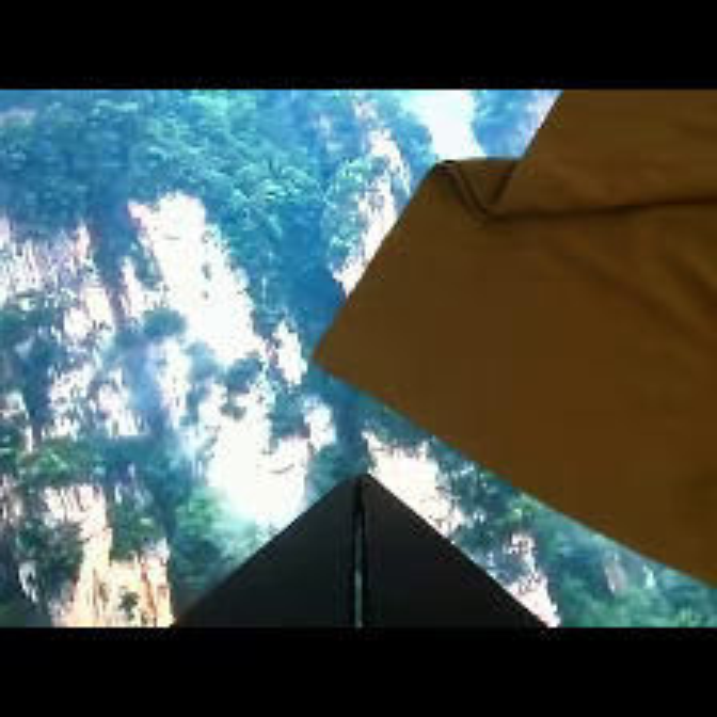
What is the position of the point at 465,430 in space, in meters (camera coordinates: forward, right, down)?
(0.488, 0.083, 0.038)

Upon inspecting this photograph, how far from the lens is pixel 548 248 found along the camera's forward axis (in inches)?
19.73

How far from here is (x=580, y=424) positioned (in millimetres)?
483

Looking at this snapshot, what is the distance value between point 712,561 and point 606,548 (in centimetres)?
6.1

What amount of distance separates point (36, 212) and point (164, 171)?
91 mm

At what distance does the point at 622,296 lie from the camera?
0.492 m

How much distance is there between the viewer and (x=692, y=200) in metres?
0.500

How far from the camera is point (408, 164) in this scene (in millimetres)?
519

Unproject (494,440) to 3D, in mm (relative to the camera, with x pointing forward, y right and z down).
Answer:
(486, 101, 44)

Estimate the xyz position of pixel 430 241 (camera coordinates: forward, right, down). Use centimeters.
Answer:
(51.0, 6.4, -8.6)

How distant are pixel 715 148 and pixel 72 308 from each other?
1.426 feet

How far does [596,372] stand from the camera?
0.487m

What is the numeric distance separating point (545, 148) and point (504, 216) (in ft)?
0.181

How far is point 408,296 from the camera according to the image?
50.5 cm

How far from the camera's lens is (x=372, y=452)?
48.8 cm

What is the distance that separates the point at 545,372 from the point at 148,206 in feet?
0.937

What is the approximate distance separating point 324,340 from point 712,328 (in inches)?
9.63

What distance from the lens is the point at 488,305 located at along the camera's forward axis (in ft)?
1.642
